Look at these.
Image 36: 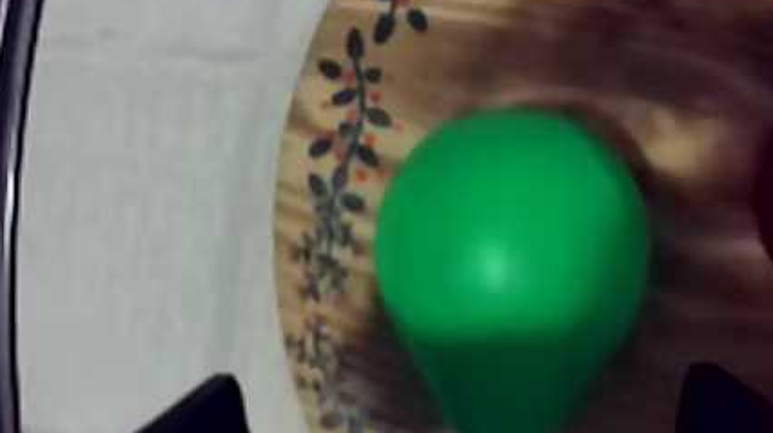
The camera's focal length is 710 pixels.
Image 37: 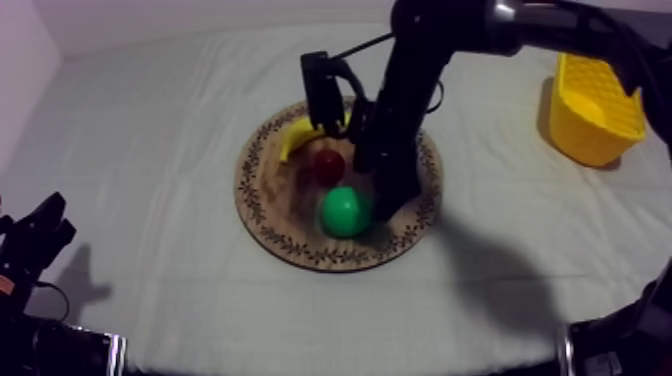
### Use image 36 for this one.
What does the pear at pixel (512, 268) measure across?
~5.8 cm

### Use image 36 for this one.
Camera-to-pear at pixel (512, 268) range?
~13.5 cm

